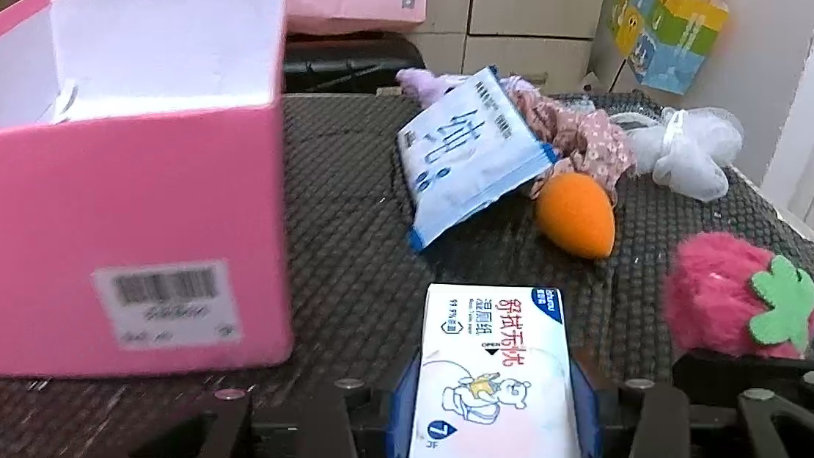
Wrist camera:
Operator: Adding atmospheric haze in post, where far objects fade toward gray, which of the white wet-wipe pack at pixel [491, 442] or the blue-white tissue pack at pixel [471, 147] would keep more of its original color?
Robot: the white wet-wipe pack
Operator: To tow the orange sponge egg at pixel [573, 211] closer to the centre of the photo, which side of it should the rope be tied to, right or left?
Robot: left
